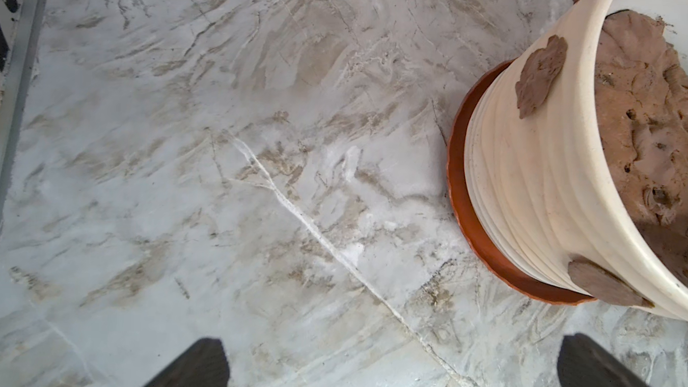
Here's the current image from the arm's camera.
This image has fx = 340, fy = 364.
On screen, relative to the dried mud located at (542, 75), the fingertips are lower.
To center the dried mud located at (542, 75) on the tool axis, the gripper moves 7.8 centimetres right and 4.4 centimetres up.
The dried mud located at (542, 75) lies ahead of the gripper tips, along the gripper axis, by 11.8 centimetres.
